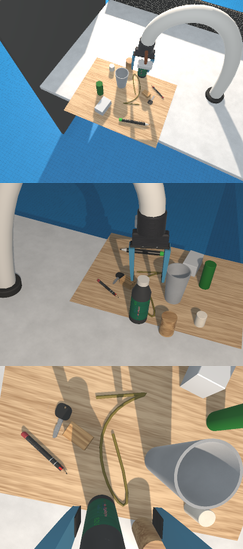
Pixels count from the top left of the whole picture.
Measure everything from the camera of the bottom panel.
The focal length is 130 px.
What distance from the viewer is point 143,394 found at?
211 mm

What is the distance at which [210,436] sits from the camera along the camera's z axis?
24.5 centimetres

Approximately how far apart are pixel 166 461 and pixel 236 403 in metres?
0.206

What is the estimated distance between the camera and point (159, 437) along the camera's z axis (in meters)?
0.229

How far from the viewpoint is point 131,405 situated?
8.45 inches

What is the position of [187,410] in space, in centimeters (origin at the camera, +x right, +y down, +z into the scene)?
(11.1, -8.0, 23.2)

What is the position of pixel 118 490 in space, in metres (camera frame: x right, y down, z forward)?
(-0.007, 0.058, 0.227)

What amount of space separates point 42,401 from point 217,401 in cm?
29.2

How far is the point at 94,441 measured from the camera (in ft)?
0.691

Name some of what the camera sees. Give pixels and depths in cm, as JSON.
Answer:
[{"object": "pencil", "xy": [43, 452], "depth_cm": 19.0}, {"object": "bottle", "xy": [101, 525], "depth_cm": 13.8}, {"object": "cup", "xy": [198, 470], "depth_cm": 17.8}, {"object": "cylinder", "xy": [146, 535], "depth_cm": 19.8}, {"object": "block", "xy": [78, 435], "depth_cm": 18.4}, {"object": "key", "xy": [62, 416], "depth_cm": 19.4}]

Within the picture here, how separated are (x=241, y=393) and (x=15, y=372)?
37.4 centimetres

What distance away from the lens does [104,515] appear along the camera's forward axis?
0.160 metres

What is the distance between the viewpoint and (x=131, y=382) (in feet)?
0.691

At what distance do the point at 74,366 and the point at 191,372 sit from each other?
0.179 metres

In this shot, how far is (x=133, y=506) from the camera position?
23.5 cm
